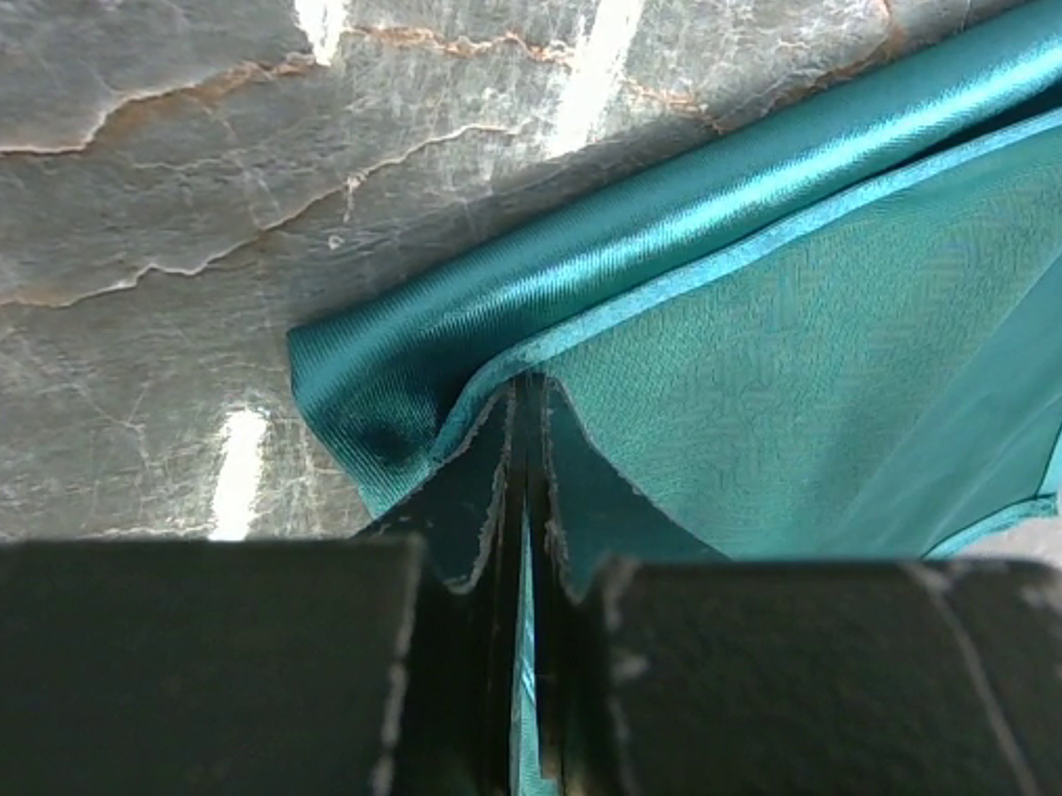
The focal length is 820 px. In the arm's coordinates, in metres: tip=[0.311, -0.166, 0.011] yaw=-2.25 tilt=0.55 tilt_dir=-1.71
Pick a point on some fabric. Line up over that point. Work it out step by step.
Fabric: at (830, 329)
Where the gripper would land: (517, 384)
Gap right in the image ~ 0.083 m
Gap up in the image ~ -0.018 m, after correcting for the viewing angle (in raw pixels, the point is above the landing spot)
Image right, in the arm's axes = (cos(yaw), sin(yaw)) = (cos(-2.25), sin(-2.25)) = (-0.628, -0.778)
Image up, in the arm's axes = (-sin(yaw), cos(yaw)) = (0.778, -0.628)
Move = gap right * image right + gap up * image up = 0.083 * (-0.628, -0.778) + (-0.018) * (0.778, -0.628) = (-0.066, -0.053) m
Target = tip + move = (0.311, -0.166) + (-0.066, -0.053) = (0.245, -0.219) m
Distance to move = sqrt((-0.066)**2 + (-0.053)**2) = 0.085 m
Already lined up (within 0.02 m)? 0.085 >= 0.02, so no
